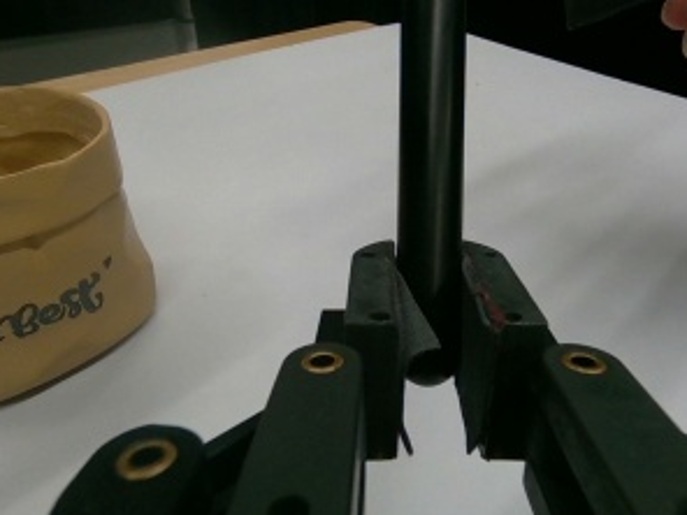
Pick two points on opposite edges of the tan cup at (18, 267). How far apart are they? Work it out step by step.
Actual size ~ 10.2 cm
Edges: (18, 89), (18, 393)
Size in the image = 393 - 89 = 304 px
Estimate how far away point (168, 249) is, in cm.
23.0
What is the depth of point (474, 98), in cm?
40.7
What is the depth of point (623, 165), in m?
0.331
